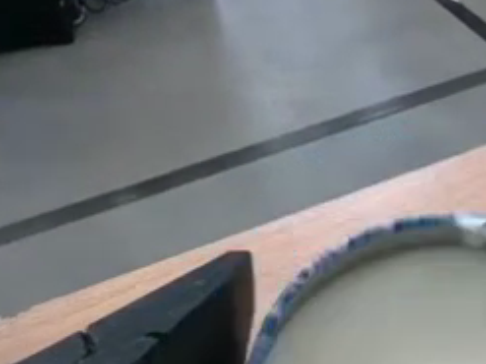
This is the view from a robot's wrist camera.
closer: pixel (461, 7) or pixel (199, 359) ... Pixel (199, 359).
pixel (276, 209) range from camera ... 1.50 meters.
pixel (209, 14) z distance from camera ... 2.21 meters.
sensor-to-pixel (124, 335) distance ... 0.08 meters.
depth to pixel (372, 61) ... 1.84 meters.
